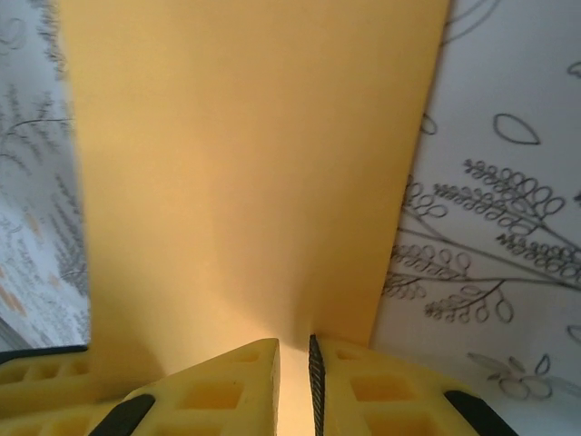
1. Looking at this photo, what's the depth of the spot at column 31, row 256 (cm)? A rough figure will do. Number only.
24
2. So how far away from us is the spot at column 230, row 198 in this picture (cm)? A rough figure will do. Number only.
9
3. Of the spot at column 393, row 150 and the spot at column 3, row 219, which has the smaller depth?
spot at column 393, row 150
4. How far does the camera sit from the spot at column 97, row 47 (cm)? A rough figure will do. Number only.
10
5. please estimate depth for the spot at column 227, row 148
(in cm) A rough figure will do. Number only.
8
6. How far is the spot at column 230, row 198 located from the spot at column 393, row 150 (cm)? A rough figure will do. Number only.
4
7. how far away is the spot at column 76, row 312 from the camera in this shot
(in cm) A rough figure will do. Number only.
23
